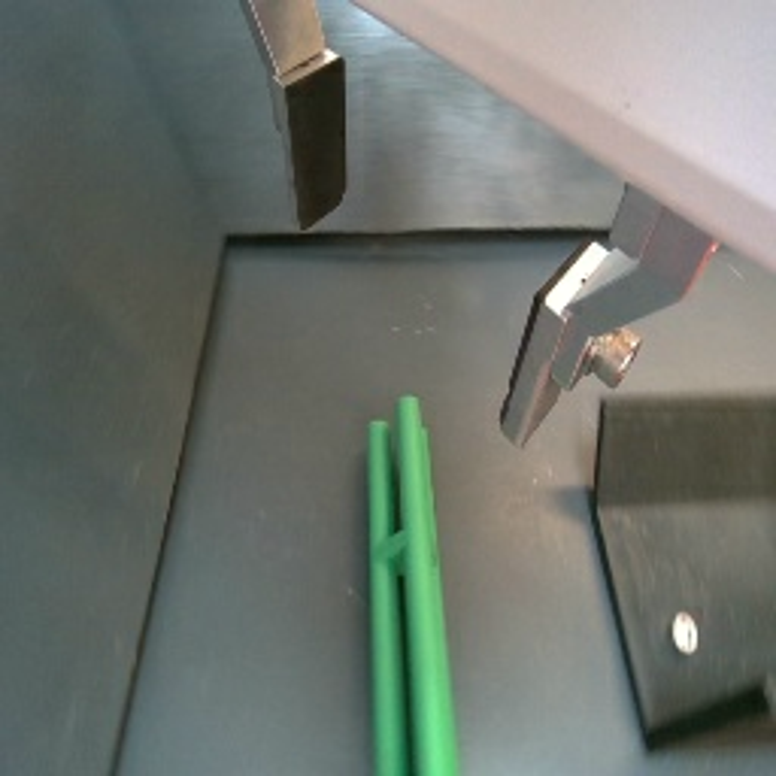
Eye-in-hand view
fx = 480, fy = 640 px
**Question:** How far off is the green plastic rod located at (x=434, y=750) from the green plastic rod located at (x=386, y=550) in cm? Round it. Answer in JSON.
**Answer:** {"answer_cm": 6}

